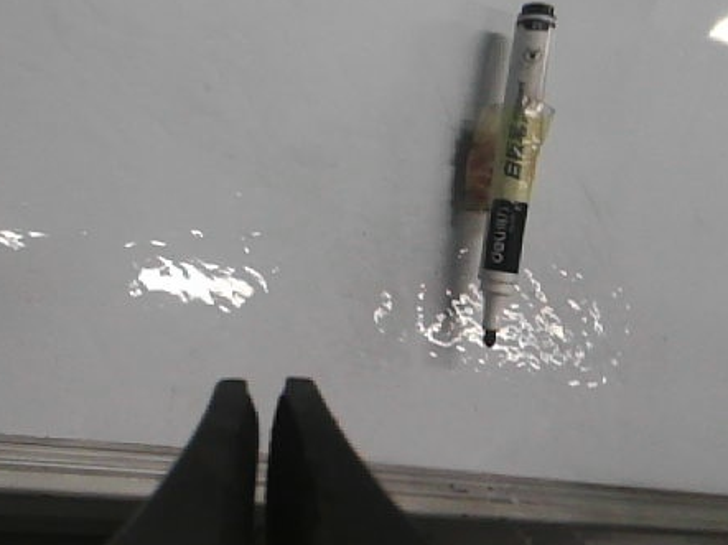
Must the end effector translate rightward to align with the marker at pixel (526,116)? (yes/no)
Yes

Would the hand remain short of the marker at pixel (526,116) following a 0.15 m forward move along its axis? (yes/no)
Yes

